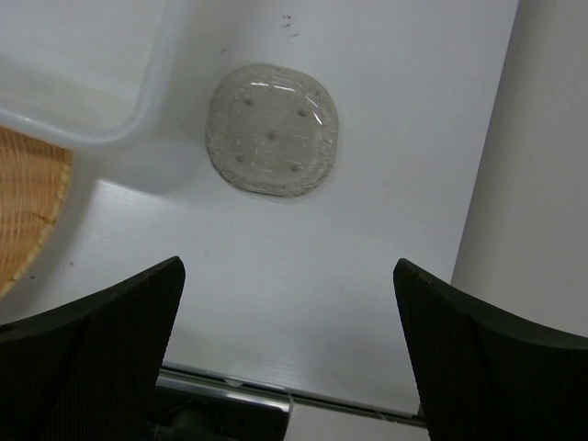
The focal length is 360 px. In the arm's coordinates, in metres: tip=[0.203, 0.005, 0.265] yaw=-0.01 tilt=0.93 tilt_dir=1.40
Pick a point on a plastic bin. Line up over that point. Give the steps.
Plastic bin: pixel (86, 63)
Going straight down, the gripper lands at: (248, 245)
Offset right in the picture ≈ -0.166 m
Offset up in the picture ≈ 0.181 m
Picture right, in the arm's axes = (cos(yaw), sin(yaw)) = (cos(-0.01), sin(-0.01)) = (1.000, -0.010)
Picture up, in the arm's axes = (-sin(yaw), cos(yaw)) = (0.010, 1.000)
Move = offset right × picture right + offset up × picture up = -0.166 × (1.000, -0.010) + 0.181 × (0.010, 1.000) = (-0.164, 0.183) m
New position = tip + move = (0.203, 0.005) + (-0.164, 0.183) = (0.039, 0.188) m
Distance to move = √((-0.164)² + 0.183²) = 0.246 m
Lined up before moving (within 0.02 m)? 0.246 ≥ 0.02, so no
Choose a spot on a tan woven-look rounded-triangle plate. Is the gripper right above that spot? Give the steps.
Tan woven-look rounded-triangle plate: pixel (35, 167)
Going straight down, the gripper lands at: (248, 245)
Offset right in the picture ≈ -0.202 m
Offset up in the picture ≈ 0.072 m
Picture right, in the arm's axes = (cos(yaw), sin(yaw)) = (cos(-0.01), sin(-0.01)) = (1.000, -0.010)
Picture up, in the arm's axes = (-sin(yaw), cos(yaw)) = (0.010, 1.000)
Move = offset right × picture right + offset up × picture up = -0.202 × (1.000, -0.010) + 0.072 × (0.010, 1.000) = (-0.201, 0.074) m
New position = tip + move = (0.203, 0.005) + (-0.201, 0.074) = (0.002, 0.079) m
Distance to move = √((-0.201)² + 0.074²) = 0.214 m
Lined up (within 0.02 m)? 0.214 ≥ 0.02, so no
